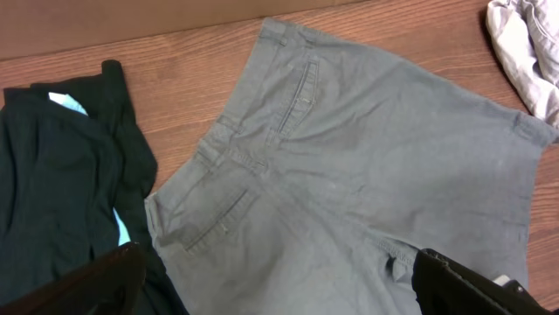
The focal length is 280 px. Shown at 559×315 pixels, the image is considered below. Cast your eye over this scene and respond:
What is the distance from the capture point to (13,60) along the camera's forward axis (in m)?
0.462

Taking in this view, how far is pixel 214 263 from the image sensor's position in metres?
0.425

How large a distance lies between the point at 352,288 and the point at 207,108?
36.2 cm

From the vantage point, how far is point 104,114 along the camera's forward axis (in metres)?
0.428

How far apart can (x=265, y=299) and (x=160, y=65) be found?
410mm

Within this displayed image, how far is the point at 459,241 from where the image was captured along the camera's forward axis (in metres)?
0.445

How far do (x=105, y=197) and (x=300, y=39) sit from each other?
38.9 cm

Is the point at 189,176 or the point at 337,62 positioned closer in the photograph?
the point at 189,176

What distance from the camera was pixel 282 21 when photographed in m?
0.492

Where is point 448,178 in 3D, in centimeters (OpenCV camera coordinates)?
(27.4, 3.4, 46.1)

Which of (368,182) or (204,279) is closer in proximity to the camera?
(204,279)

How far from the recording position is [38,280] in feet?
1.212

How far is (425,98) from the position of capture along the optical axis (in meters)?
0.482

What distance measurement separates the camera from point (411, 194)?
454mm

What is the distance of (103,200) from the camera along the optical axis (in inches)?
15.04

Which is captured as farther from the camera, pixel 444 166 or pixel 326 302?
pixel 444 166

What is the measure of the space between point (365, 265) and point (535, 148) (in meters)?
0.355

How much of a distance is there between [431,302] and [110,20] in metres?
0.516

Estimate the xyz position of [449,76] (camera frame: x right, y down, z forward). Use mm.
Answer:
(294, -142, 490)

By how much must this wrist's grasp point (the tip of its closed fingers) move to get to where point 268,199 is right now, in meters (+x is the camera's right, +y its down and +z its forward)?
(-0.018, 0.031, 0.349)

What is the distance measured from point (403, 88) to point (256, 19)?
0.281 metres

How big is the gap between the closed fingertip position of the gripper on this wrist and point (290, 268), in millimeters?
359

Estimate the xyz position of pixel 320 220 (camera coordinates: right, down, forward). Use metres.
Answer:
(0.063, 0.096, 0.442)

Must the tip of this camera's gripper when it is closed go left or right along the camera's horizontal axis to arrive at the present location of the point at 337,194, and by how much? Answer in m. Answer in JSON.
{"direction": "right", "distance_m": 0.091}

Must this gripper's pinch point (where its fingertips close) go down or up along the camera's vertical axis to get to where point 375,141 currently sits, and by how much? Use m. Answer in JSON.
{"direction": "up", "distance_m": 0.062}
